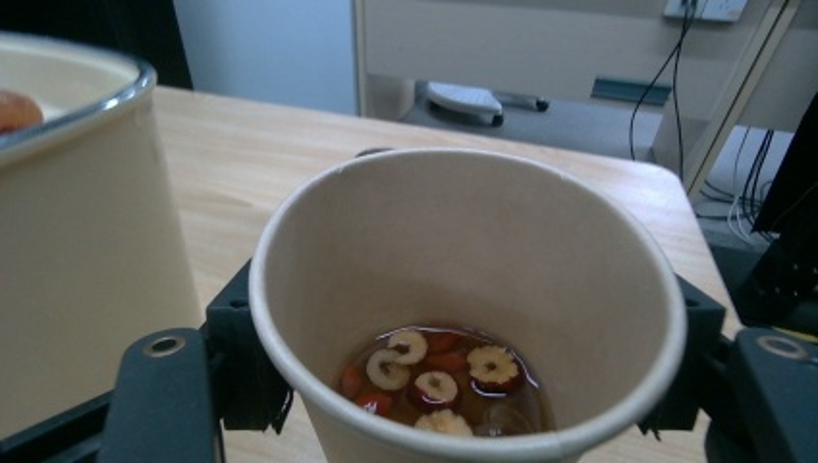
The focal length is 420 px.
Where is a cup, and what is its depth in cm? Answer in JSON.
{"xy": [463, 319], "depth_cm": 13.3}
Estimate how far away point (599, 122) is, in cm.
195.8
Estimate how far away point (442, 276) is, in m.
0.126
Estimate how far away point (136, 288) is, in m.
0.135
